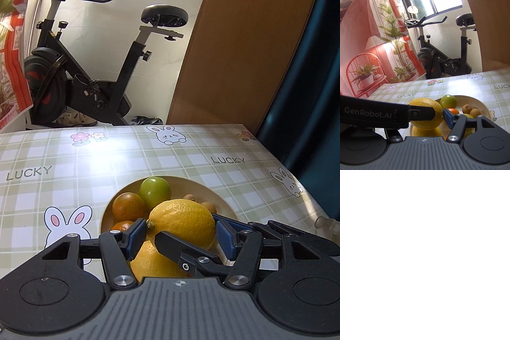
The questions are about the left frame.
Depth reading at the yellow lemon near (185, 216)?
approx. 14.3 cm
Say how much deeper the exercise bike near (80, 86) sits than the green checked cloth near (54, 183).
approx. 43.9 cm
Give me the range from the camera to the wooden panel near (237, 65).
approx. 49.3 cm
